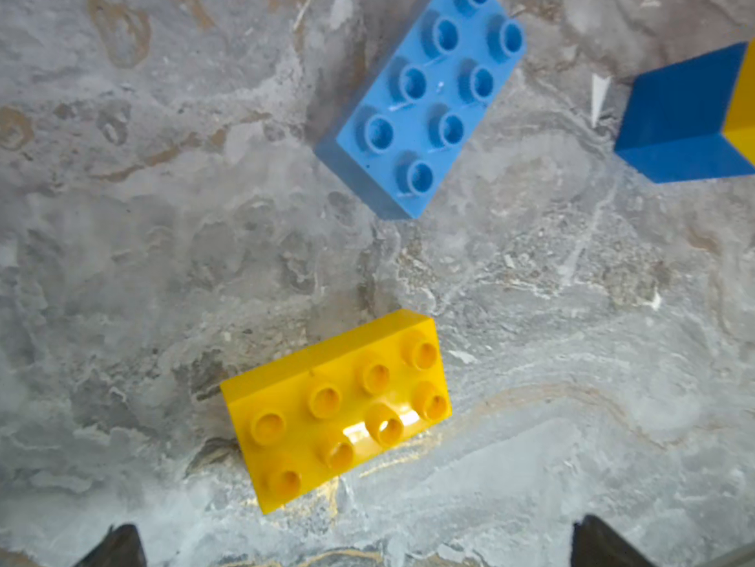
Question: Of right or left, which half of the picture contains the dark blue square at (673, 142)?
Answer: Right

Question: If you swept your gaze across the photo from one side edge to the other, which edge, left or right, should you start from to reach the dark blue square as early as possible?
Answer: Right

